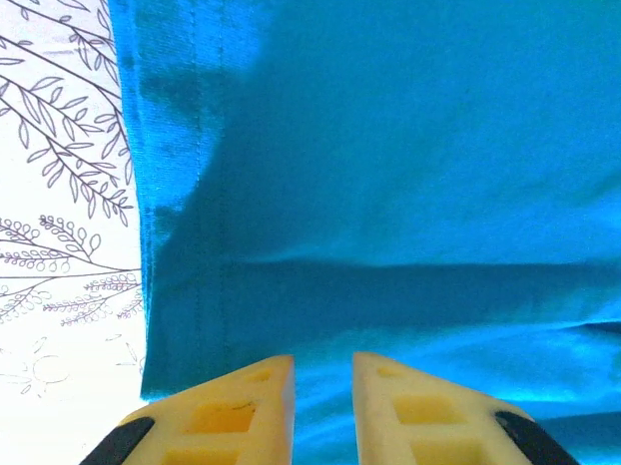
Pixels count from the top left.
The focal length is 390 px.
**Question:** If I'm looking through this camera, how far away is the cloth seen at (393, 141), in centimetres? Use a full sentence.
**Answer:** The depth of the cloth seen at (393, 141) is 12.1cm.

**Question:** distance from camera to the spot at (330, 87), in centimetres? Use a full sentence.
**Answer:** The spot at (330, 87) is at a depth of 11.2cm.

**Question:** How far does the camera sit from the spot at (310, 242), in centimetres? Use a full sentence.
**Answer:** From the lens, the spot at (310, 242) is about 12.5cm away.

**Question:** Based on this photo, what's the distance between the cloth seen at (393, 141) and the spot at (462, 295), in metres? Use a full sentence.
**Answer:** The real-world distance between the cloth seen at (393, 141) and the spot at (462, 295) is approximately 0.060m.

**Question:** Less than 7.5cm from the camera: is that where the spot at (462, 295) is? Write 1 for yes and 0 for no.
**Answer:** 0

